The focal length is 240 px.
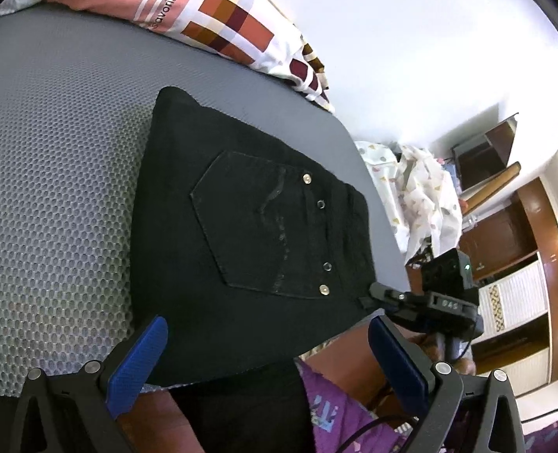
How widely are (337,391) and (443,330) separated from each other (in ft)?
0.495

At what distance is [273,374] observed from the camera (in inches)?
7.44

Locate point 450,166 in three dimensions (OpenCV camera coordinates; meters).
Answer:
(0.943, -0.346, 1.051)

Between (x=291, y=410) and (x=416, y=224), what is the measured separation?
93.4cm

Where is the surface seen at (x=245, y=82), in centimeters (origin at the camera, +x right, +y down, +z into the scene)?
(-6.0, -27.1, 39.0)

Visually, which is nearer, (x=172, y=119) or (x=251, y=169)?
(x=172, y=119)

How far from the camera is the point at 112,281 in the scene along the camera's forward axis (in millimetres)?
127

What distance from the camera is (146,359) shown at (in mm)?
75

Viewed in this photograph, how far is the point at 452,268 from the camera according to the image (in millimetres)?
253

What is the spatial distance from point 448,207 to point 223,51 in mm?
1049

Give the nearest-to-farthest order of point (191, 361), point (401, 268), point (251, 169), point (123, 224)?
point (191, 361) → point (123, 224) → point (251, 169) → point (401, 268)

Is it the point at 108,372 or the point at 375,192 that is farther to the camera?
the point at 375,192

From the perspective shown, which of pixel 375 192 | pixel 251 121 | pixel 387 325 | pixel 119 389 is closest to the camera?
pixel 119 389

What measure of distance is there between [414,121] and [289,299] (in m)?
1.127

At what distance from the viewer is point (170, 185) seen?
0.148 m

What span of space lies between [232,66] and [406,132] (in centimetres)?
94.9

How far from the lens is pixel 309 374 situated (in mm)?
216

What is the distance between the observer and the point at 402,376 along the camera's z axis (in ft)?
0.214

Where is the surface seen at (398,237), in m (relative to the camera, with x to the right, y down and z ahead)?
(0.465, 0.037, 0.849)

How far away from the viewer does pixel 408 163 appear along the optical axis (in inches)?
39.16

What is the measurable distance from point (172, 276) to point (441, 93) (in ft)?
3.866

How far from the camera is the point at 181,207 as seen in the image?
14.8 centimetres

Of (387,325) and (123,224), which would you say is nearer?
(387,325)
